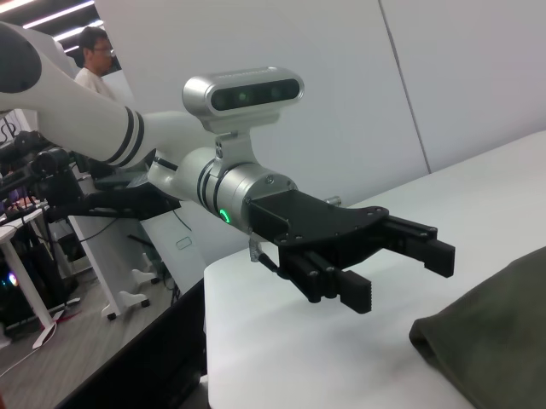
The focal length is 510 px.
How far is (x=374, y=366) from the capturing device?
390mm

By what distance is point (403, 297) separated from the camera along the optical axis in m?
0.477

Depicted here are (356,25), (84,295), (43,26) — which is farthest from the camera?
(43,26)

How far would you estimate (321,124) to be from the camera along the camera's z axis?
80.2 cm

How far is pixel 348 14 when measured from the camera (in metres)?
0.775

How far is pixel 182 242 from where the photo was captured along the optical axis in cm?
164.2

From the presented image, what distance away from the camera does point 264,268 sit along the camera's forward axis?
68.7 cm

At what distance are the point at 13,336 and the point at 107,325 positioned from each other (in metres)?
0.896

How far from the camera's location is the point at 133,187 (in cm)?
159.1

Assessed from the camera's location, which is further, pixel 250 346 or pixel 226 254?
pixel 226 254

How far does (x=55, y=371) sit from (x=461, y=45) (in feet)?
8.204

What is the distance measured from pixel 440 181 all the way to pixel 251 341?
419mm

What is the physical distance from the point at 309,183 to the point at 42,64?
44.7 cm

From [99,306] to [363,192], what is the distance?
2.971 meters

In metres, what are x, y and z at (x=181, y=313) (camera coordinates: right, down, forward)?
(-0.128, 0.141, 0.683)

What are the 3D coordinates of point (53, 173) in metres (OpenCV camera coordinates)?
(-0.609, -0.089, 1.412)

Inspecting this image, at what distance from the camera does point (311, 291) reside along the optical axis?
0.333 metres

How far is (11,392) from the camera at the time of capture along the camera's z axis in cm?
253.8

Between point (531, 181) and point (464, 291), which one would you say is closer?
point (464, 291)

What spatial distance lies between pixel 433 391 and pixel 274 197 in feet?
0.709

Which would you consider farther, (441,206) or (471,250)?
(441,206)

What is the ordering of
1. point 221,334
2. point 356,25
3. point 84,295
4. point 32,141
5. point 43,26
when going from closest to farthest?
point 221,334, point 356,25, point 32,141, point 84,295, point 43,26

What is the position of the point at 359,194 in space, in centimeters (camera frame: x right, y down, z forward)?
(13.2, -1.9, 83.8)
